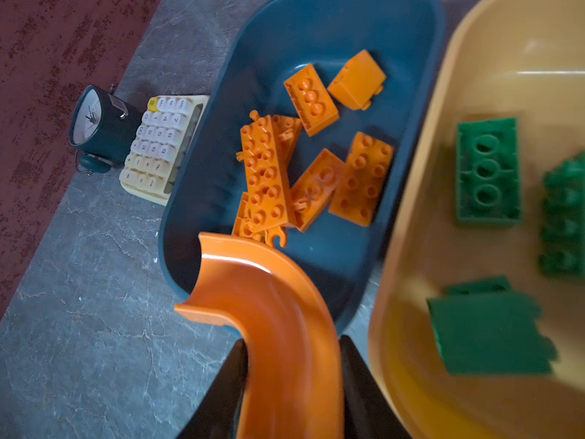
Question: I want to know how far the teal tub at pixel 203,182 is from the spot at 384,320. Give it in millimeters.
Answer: roughly 179 millimetres

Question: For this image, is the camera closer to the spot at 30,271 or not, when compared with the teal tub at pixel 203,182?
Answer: No.

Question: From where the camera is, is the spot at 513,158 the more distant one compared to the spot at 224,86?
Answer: No.

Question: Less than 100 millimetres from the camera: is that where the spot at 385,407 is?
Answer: Yes.

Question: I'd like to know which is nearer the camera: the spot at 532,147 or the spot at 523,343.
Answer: Closer: the spot at 523,343

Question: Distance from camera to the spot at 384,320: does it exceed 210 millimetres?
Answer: No.

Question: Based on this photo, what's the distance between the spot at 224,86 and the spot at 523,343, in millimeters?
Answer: 253 millimetres

